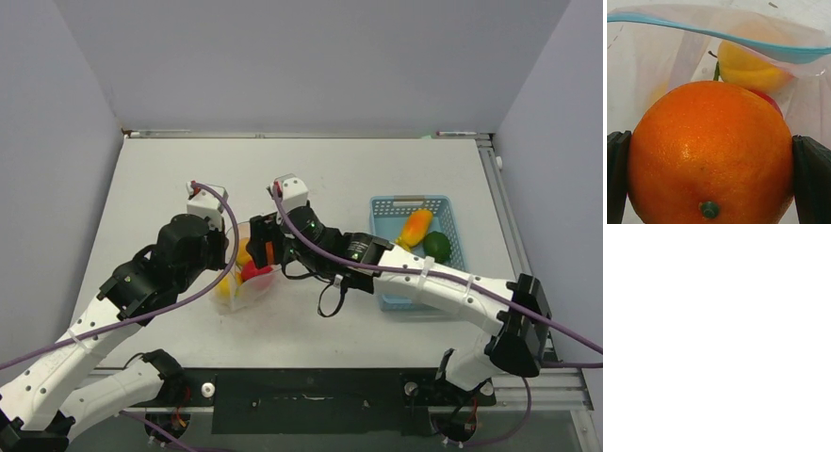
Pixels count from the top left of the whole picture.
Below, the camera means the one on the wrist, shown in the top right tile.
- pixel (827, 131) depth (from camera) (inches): 13
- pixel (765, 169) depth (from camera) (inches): 5
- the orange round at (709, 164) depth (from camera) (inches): 5
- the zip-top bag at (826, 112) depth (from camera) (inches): 13
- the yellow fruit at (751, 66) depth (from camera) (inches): 13
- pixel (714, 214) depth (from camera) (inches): 5
